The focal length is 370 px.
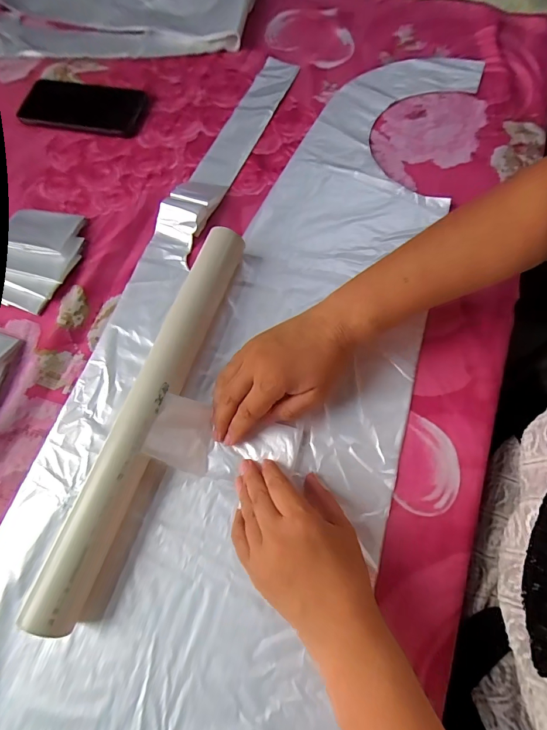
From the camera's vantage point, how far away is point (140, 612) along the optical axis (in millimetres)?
284

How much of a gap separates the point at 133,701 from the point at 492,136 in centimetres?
64.9

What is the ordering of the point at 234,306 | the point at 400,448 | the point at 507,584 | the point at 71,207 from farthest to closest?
the point at 71,207, the point at 234,306, the point at 400,448, the point at 507,584

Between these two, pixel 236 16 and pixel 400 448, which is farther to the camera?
pixel 236 16

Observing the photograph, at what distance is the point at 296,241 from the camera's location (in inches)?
15.82

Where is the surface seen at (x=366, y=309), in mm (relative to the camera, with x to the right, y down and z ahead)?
(74, -44, 295)

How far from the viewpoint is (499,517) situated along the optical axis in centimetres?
33.3

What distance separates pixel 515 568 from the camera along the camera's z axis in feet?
0.846

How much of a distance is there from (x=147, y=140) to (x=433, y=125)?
35.2 cm

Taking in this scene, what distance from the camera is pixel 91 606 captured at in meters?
0.282

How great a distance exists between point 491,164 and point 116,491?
0.515m

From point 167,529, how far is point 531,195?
37.1cm

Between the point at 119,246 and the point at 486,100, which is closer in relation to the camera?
the point at 119,246

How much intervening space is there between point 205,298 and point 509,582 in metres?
0.332

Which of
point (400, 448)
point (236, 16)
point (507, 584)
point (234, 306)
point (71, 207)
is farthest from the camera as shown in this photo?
point (236, 16)

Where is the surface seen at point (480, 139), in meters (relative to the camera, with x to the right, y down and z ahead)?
(0.245, -0.267, 0.443)

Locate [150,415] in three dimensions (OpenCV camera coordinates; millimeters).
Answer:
(-102, 41, 310)

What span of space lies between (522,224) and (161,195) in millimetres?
360

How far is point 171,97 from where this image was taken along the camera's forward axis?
19.29 inches

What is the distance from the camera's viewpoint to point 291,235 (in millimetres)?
405

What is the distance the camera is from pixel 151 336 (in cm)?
37.3

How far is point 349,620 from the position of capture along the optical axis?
0.750 ft
